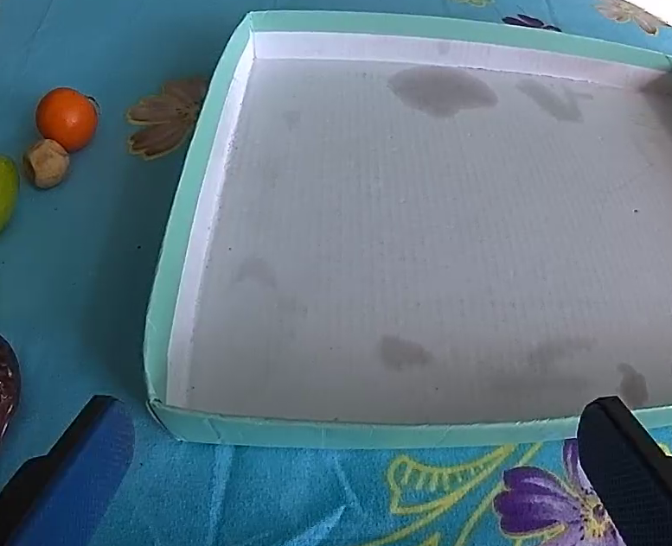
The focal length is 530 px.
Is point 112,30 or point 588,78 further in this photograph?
point 112,30

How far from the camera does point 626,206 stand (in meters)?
0.232

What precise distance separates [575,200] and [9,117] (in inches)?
12.68

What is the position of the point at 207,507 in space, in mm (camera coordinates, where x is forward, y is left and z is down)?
(153, 41, 74)

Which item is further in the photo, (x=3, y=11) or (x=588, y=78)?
(x=3, y=11)

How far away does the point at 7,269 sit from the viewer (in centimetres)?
20.3

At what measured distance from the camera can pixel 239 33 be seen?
0.854 ft

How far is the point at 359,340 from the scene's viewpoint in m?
0.189

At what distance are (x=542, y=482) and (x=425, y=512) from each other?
4.1 cm

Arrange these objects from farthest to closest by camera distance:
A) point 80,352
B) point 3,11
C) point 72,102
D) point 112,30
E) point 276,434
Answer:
point 3,11 > point 112,30 > point 72,102 > point 80,352 > point 276,434

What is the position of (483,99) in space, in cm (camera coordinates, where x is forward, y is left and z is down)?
(27.5, -8.2, -9.6)

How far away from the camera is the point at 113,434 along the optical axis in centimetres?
9.7

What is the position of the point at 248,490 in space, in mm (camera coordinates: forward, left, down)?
(157, 28, 69)

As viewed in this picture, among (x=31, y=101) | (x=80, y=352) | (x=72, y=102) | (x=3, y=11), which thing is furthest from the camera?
(x=3, y=11)

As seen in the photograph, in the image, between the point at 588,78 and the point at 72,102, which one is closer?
the point at 72,102

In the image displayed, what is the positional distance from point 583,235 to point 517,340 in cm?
6.7

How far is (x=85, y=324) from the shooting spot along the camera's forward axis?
0.621ft

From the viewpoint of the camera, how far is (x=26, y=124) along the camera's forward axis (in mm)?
264

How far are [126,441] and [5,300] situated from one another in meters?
0.135

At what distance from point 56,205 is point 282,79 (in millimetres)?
139

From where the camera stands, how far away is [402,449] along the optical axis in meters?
0.168

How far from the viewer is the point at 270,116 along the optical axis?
260 millimetres

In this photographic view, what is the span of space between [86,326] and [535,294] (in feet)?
0.580
